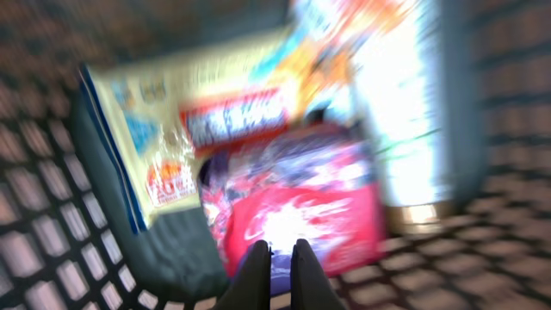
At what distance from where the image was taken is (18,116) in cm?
19.4

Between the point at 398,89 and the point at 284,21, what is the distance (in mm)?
119

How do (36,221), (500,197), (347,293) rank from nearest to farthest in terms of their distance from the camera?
(36,221)
(347,293)
(500,197)

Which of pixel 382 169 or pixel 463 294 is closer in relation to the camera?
pixel 463 294

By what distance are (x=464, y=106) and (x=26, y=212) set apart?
1.229 ft

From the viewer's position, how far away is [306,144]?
21.6 cm

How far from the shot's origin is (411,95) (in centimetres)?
25.8

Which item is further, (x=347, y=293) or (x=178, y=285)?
(x=178, y=285)

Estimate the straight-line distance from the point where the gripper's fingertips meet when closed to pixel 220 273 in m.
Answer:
0.22

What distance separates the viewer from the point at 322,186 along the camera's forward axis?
0.21m

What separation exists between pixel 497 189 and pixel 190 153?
0.28 m

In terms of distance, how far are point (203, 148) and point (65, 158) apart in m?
0.12

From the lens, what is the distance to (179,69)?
0.22m

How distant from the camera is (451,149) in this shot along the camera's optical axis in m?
0.28

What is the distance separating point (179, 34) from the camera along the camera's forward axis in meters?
0.22

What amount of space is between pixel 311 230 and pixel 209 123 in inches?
4.62

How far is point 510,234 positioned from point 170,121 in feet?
0.94

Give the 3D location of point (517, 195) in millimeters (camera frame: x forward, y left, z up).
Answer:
(240, -209, -34)

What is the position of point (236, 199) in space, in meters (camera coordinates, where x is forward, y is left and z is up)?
(0.210, 0.030, -0.033)

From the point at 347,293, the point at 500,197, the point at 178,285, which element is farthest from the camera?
the point at 178,285

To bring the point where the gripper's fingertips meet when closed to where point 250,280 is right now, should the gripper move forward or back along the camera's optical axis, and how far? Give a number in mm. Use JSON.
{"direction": "back", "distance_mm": 29}

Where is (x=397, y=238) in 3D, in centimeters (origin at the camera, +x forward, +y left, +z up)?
(26.4, -11.5, -7.9)

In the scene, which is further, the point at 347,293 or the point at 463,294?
the point at 347,293

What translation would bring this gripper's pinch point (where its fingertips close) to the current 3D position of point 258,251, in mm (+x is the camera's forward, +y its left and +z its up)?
(-11, 4, 5)

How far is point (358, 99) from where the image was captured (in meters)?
0.25

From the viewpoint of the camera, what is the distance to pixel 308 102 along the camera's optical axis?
0.24 metres

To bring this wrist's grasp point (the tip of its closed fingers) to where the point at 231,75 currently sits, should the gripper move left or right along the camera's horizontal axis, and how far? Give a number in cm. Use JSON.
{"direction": "left", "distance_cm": 3.5}
